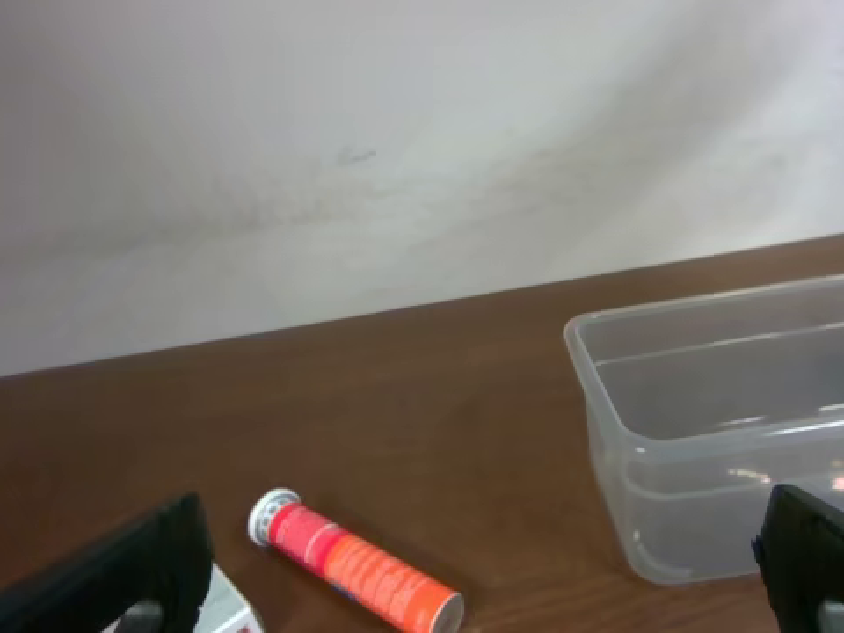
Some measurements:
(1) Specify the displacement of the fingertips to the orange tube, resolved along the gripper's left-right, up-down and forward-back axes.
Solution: 6.9cm to the left, 17.0cm down, 13.6cm forward
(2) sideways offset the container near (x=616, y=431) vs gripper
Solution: 5.6cm to the right
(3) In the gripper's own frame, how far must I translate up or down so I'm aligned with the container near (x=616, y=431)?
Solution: 8.4cm down
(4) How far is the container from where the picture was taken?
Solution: 25.3cm
